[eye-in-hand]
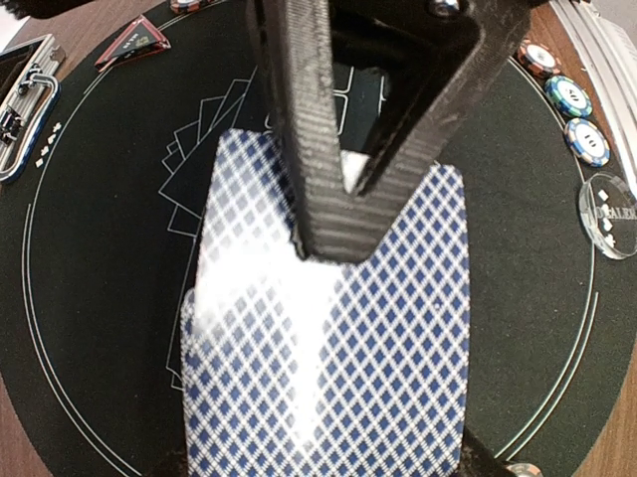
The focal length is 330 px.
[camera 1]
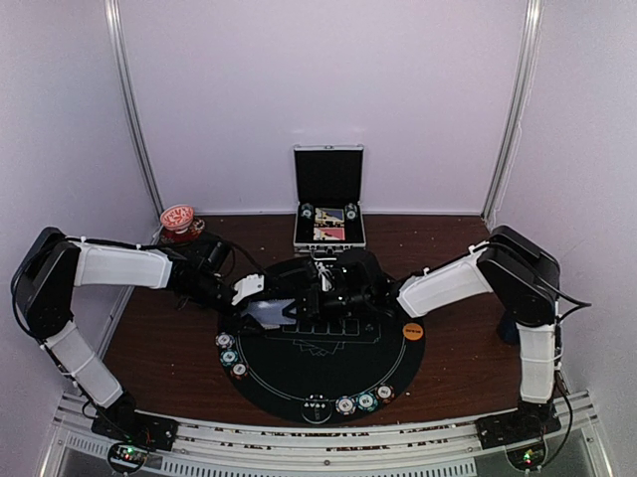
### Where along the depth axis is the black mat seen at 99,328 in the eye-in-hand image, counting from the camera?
Looks like 15.2 cm.

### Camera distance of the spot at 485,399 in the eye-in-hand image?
14.2 cm from the camera.

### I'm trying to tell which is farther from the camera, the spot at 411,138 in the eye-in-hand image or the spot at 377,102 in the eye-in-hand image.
The spot at 377,102 in the eye-in-hand image is the farther one.

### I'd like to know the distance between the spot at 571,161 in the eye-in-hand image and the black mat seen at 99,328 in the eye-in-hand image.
31.2 cm

